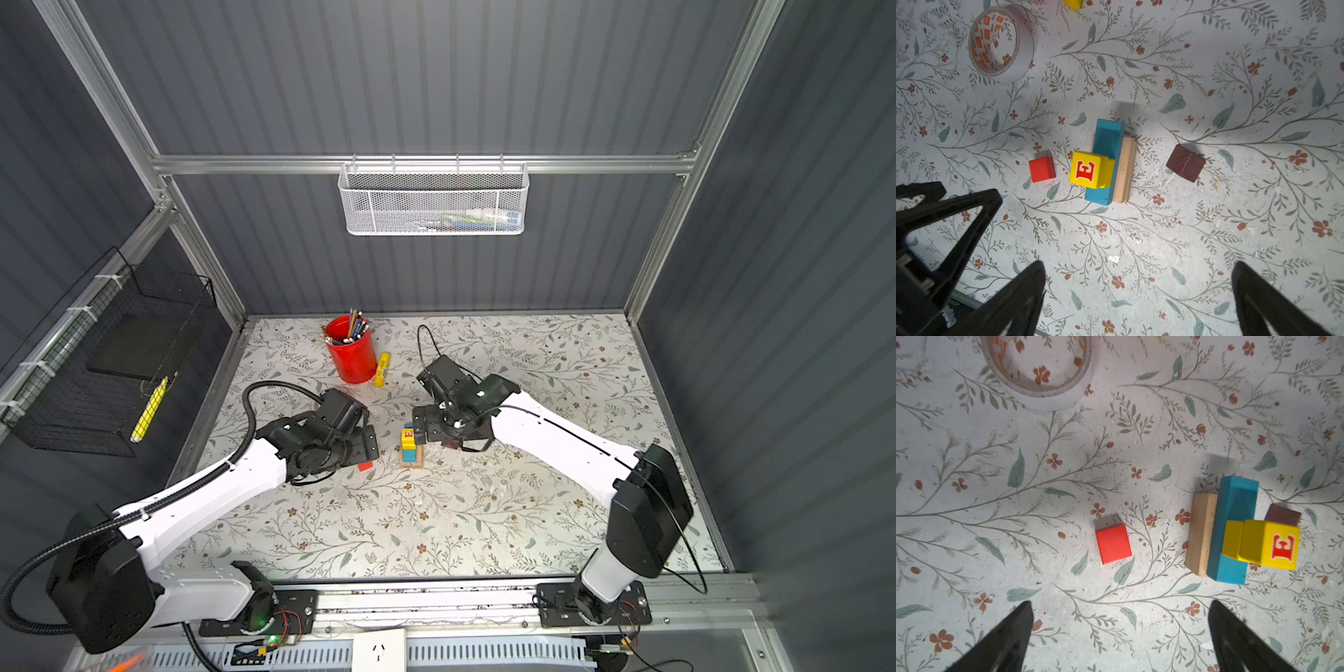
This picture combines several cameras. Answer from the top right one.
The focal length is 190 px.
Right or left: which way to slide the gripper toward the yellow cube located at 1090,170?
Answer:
Left
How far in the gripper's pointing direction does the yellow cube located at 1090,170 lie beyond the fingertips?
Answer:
92 mm
